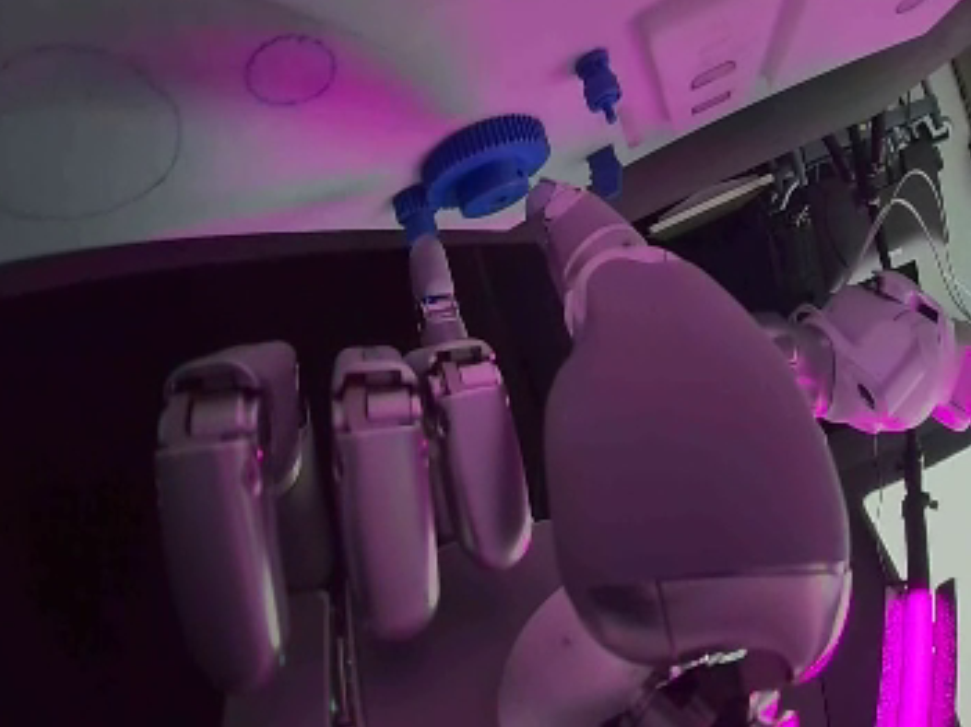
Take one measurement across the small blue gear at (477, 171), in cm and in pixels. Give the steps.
Actual size: about 5.8 cm
Edge pixels: (426, 198), (547, 137)
Size in the image = sqrt((547 - 426)^2 + (198 - 137)^2) = 136 px
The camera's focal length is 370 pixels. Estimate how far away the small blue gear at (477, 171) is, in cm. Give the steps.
Distance from the camera = focal length * actual size / size in the image = 370 * 5.8 / 136 = 15.8 cm
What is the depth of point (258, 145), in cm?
9.1
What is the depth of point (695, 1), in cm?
10.0
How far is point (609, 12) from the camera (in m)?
0.102
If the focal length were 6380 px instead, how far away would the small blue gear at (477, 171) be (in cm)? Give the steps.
Distance from the camera = focal length * actual size / size in the image = 6380 * 5.8 / 136 = 272.1 cm
